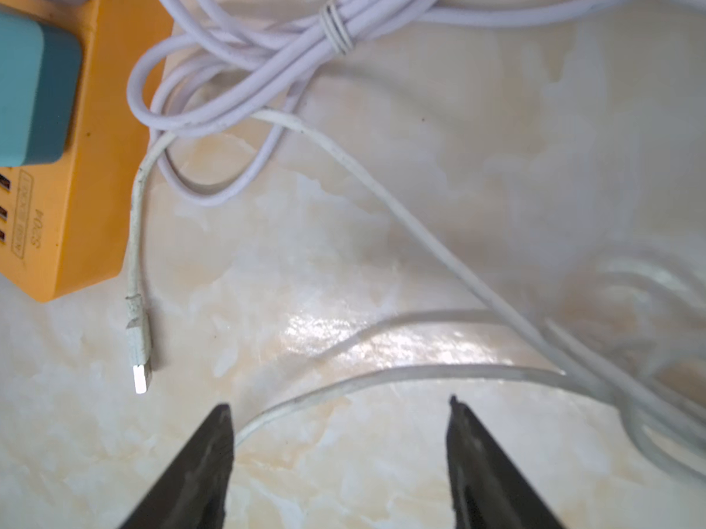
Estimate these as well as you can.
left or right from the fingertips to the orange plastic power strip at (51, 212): Left
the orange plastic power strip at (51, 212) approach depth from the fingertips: 0.060 m
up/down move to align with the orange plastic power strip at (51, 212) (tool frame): Up: 0.025 m
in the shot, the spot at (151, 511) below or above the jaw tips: Below
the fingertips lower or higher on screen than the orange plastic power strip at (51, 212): Lower
